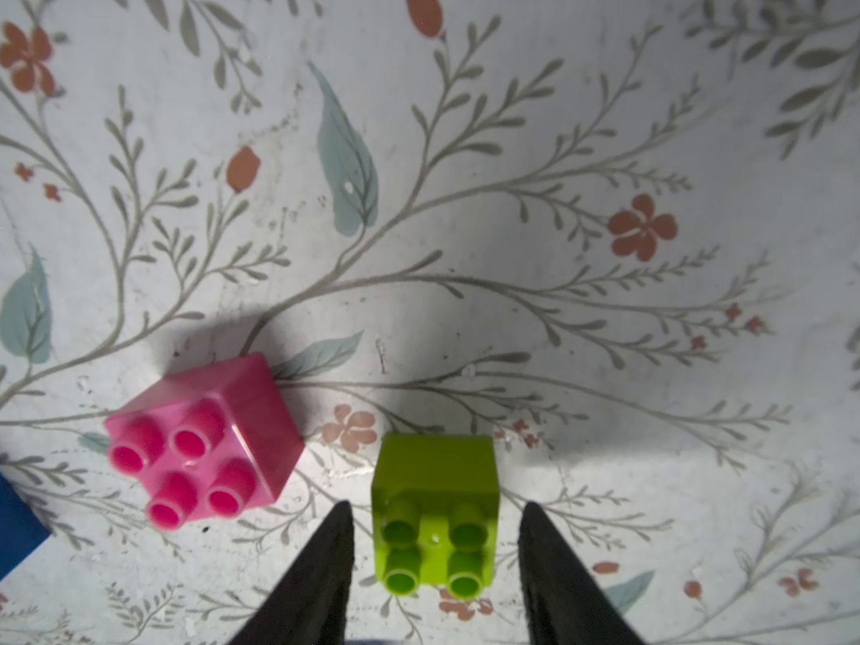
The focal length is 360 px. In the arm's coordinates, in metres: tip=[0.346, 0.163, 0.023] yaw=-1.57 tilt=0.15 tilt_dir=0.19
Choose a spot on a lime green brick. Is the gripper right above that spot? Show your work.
Lime green brick: at (435, 480)
Going straight down, the gripper lands at: (443, 522)
Gap right in the picture ≈ -0.003 m
Gap up in the picture ≈ 0.013 m
Picture right, in the arm's axes = (cos(yaw), sin(yaw)) = (cos(-1.57), sin(-1.57)) = (0.001, -1.000)
Picture up, in the arm's axes = (-sin(yaw), cos(yaw)) = (1.000, 0.001)
Move = gap right * picture right + gap up * picture up = -0.003 * (0.001, -1.000) + 0.013 * (1.000, 0.001) = (0.013, 0.003) m
Goal = tip + move = (0.346, 0.163) + (0.013, 0.003) = (0.359, 0.166) m
Length of the move = sqrt(0.013^2 + 0.003^2) = 0.013 m
Lined up (within 0.02 m)? 0.013 < 0.02, so yes
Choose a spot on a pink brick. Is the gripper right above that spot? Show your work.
Pink brick: at (203, 441)
Going straight down, the gripper lands at: (443, 522)
Gap right in the picture ≈ -0.053 m
Gap up in the picture ≈ 0.028 m
Picture right, in the arm's axes = (cos(yaw), sin(yaw)) = (cos(-1.57), sin(-1.57)) = (0.001, -1.000)
Picture up, in the arm's axes = (-sin(yaw), cos(yaw)) = (1.000, 0.001)
Move = gap right * picture right + gap up * picture up = -0.053 * (0.001, -1.000) + 0.028 * (1.000, 0.001) = (0.028, 0.053) m
Goal = tip + move = (0.346, 0.163) + (0.028, 0.053) = (0.374, 0.216) m
Length of the move = sqrt(0.028^2 + 0.053^2) = 0.060 m
Lined up (within 0.02 m)? 0.060 >= 0.02, so no
